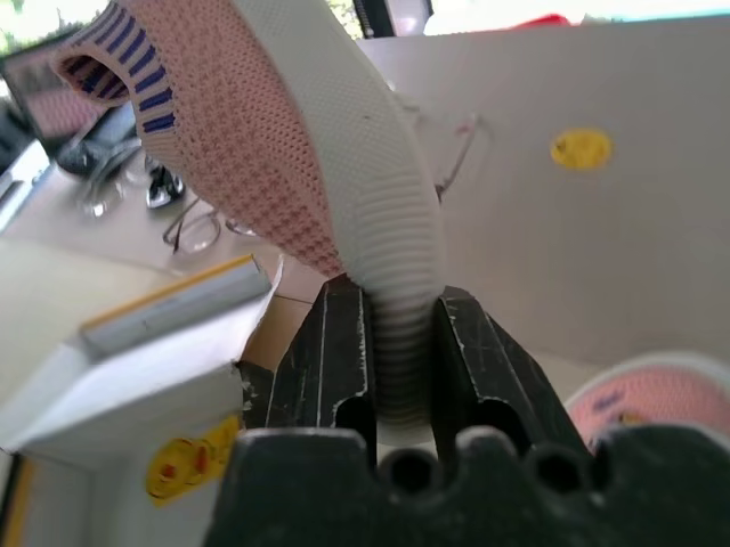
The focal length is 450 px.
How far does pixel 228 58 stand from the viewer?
0.388ft

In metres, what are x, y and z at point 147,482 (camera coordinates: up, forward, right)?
(-0.158, 0.334, -0.159)

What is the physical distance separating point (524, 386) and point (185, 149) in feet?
0.362

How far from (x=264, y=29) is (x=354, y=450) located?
9.6cm

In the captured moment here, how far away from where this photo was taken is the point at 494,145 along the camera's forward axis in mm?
420

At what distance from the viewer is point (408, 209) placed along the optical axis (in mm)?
83

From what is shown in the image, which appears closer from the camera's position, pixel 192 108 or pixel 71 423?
pixel 192 108

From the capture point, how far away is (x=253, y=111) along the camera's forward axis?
116mm

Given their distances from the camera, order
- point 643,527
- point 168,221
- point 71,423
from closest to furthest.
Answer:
point 643,527 → point 71,423 → point 168,221

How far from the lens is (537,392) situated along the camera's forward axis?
0.207ft

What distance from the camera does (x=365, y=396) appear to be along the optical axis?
0.061 meters

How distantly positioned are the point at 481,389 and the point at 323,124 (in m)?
0.061

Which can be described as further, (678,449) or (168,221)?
(168,221)

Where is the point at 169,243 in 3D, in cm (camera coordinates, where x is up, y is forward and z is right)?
(3.5, 52.1, -22.0)

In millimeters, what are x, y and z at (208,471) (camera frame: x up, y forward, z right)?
(-143, 322, -109)

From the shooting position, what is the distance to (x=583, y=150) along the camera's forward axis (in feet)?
1.256

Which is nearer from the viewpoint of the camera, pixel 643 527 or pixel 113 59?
pixel 643 527

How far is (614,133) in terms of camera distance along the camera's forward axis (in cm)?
38.4

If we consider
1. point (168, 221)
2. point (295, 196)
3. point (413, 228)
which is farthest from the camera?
point (168, 221)

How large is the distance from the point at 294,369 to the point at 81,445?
1.133 ft

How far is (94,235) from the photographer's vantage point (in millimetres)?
591

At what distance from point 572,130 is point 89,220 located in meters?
0.606

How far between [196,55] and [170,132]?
2.3 centimetres
